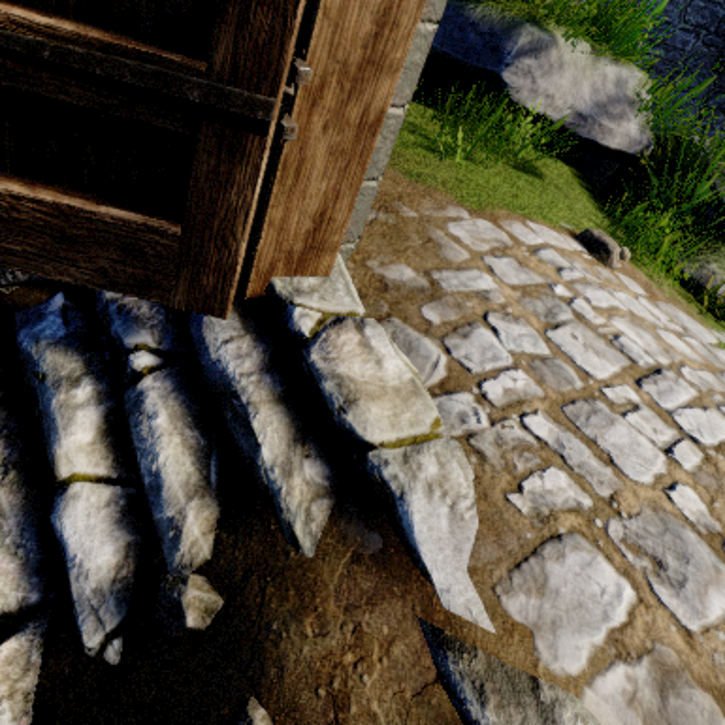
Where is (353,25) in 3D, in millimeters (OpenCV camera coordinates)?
(-32, -1109, 1834)

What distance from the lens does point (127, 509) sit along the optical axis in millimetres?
2178

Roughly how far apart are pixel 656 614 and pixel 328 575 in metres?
1.02

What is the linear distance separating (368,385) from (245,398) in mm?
463

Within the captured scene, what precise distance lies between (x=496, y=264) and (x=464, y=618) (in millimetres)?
1996

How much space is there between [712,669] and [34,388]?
2460mm

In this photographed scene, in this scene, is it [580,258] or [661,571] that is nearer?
[661,571]

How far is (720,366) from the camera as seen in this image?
3.85 meters

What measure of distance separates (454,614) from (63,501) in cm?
133

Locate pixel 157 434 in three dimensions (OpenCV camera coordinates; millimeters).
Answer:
(-753, 246, 2216)

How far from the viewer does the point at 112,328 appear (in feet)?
8.06

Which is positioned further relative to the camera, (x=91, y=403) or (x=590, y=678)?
(x=91, y=403)

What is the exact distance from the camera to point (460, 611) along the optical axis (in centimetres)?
190

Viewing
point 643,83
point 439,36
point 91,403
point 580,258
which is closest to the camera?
point 91,403

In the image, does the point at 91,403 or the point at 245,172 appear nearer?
the point at 245,172

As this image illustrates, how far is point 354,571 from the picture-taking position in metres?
1.94

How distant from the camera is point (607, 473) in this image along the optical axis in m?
2.42

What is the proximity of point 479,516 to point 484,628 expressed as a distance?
14.2 inches

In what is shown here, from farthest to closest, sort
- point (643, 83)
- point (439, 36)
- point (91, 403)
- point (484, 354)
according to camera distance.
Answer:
point (643, 83)
point (439, 36)
point (484, 354)
point (91, 403)

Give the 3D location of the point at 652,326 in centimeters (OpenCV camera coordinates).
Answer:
(168, -24, 362)

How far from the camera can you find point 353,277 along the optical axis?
116 inches

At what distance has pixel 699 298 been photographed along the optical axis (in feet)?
16.6

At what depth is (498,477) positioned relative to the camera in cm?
229
